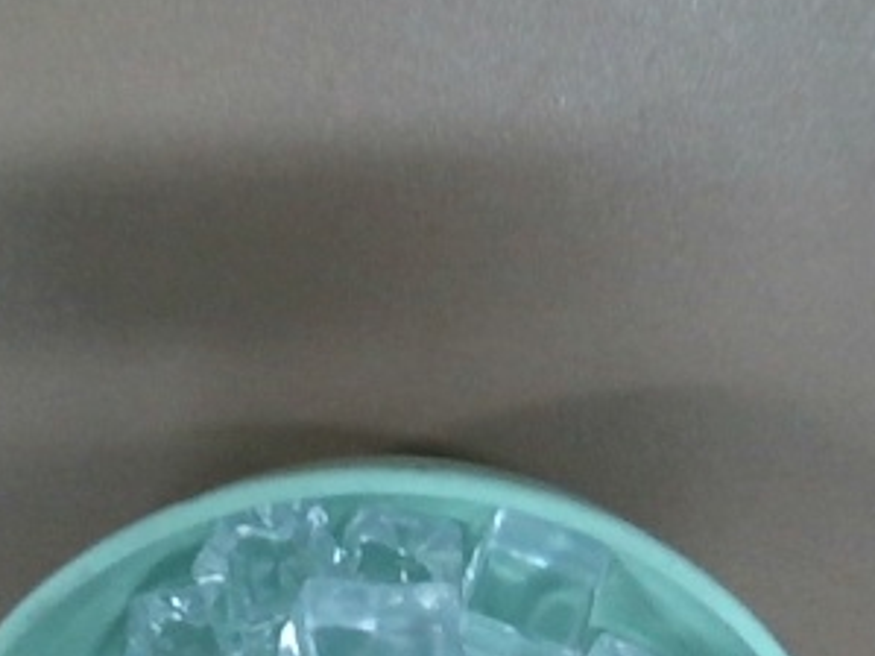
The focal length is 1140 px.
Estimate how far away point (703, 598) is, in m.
0.150
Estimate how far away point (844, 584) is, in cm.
20.4
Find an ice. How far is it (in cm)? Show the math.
Pixel: (393, 546)
Edges: (343, 542), (463, 546)
Apparent size = √((463 − 343)² + (546 − 542)²) = 120 px
Real size ≈ 1.8 cm
Distance = focal length × real size ÷ apparent size = 1140 × 1.8 ÷ 120 = 17.1 cm
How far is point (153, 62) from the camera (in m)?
0.178
